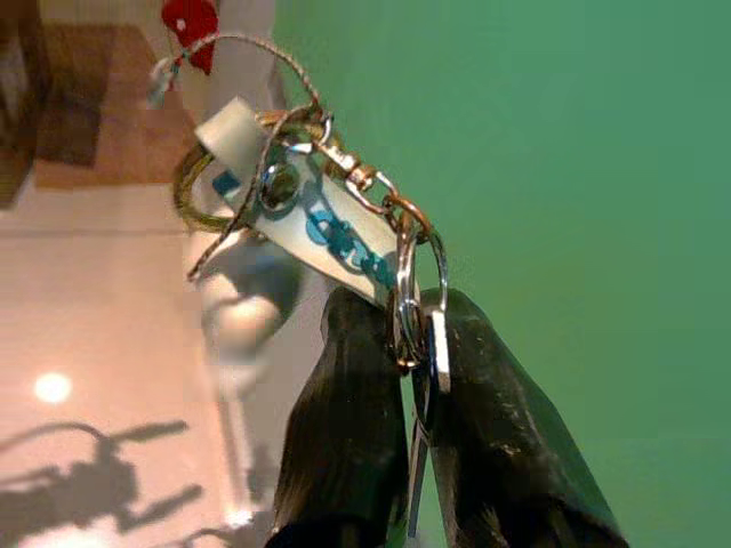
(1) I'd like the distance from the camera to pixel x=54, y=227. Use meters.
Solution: Approximately 0.841 meters.
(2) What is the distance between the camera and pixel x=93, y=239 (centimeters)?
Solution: I'd say 85.1 centimeters.
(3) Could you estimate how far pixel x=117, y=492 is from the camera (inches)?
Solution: Its depth is about 25.8 inches.
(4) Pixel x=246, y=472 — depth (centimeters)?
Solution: 61.7 centimeters or so.
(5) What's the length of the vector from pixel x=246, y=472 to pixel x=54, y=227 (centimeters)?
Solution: Best guess: 58.3 centimeters.
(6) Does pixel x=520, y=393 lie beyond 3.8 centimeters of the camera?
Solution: yep
